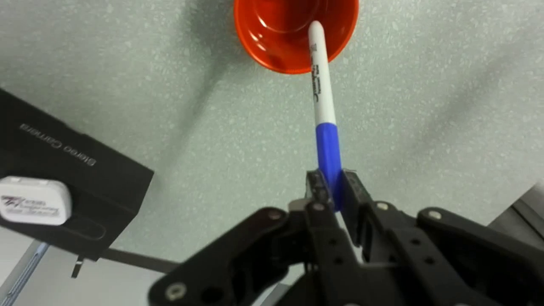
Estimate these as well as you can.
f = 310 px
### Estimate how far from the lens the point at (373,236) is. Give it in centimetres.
Maybe 11.8 centimeters.

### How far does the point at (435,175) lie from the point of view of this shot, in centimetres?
It's roughly 43.9 centimeters from the lens.

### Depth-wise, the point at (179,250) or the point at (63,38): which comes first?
It's the point at (63,38).

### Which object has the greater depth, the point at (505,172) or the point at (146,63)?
The point at (505,172), I'd say.

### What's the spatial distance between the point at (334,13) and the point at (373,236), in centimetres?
21.5 centimeters or so.

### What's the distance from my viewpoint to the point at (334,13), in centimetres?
Its depth is about 26.9 centimeters.

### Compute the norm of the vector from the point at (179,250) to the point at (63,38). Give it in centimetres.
~34.3 centimeters

